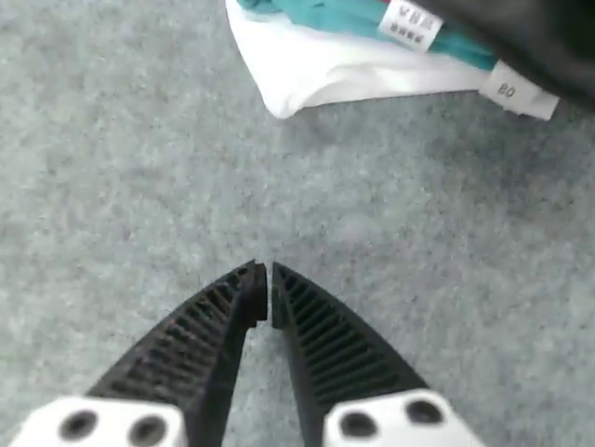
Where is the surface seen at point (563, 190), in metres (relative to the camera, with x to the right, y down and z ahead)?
(0.096, -0.010, 0.150)

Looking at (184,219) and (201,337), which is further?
(184,219)

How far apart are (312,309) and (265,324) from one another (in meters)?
0.03

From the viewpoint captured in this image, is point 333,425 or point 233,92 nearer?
point 333,425

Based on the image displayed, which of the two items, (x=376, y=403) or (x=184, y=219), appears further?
(x=184, y=219)

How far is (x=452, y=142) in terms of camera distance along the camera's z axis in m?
0.15

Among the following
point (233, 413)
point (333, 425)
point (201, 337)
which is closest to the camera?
point (333, 425)

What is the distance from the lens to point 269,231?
141 millimetres

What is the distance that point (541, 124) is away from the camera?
15.1 centimetres

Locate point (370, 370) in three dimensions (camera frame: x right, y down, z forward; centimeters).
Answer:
(1.7, 3.2, 8.9)

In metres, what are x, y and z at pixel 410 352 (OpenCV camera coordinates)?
(0.039, 0.045, 0.141)

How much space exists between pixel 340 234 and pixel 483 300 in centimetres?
5.4

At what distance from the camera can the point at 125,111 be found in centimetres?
14.1

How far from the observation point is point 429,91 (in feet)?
0.45

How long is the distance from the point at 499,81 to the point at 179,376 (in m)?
0.11

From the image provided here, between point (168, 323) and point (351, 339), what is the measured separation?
0.04 meters

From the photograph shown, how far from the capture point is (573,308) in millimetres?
146

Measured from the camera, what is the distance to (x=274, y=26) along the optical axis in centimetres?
12.6

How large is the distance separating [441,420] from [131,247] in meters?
0.10

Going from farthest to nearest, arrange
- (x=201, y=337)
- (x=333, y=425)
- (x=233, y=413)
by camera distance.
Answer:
(x=233, y=413), (x=201, y=337), (x=333, y=425)

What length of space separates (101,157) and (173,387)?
86mm

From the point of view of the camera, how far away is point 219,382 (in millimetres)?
93

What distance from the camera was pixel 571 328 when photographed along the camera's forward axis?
146mm
